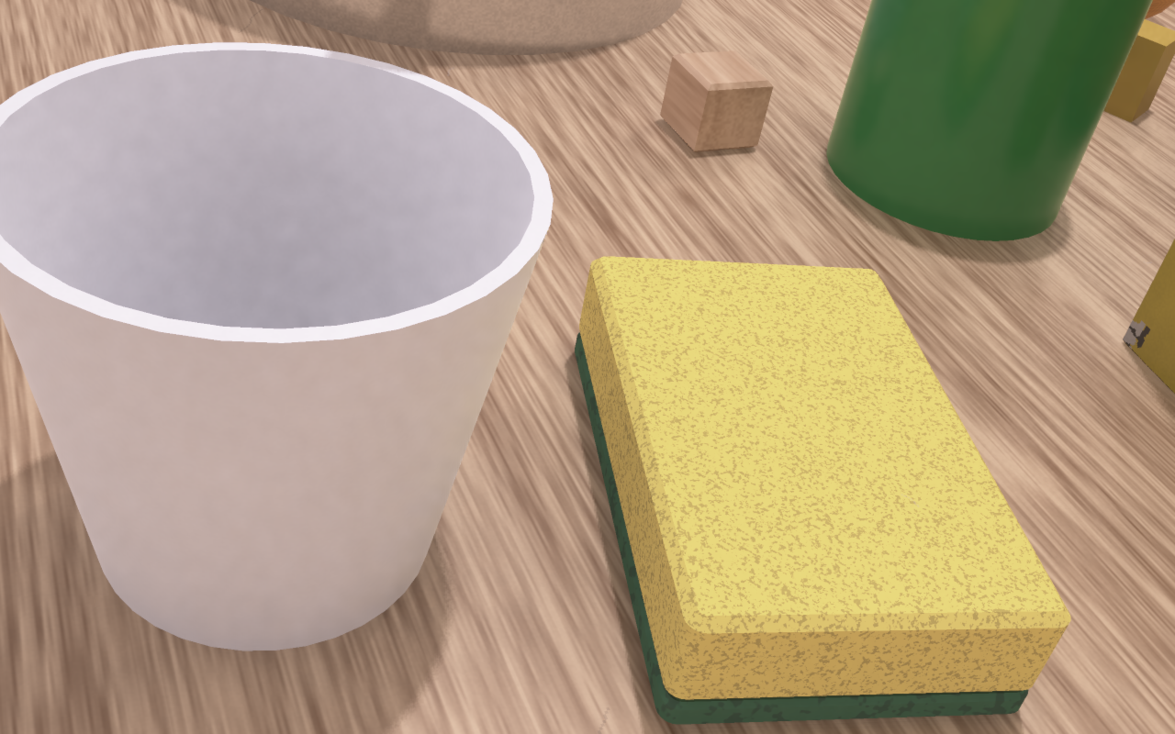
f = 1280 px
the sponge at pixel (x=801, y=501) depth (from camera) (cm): 23.3
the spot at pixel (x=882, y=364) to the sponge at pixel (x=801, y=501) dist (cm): 5.1
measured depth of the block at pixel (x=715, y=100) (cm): 38.1
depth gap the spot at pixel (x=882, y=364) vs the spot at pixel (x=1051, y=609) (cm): 5.0
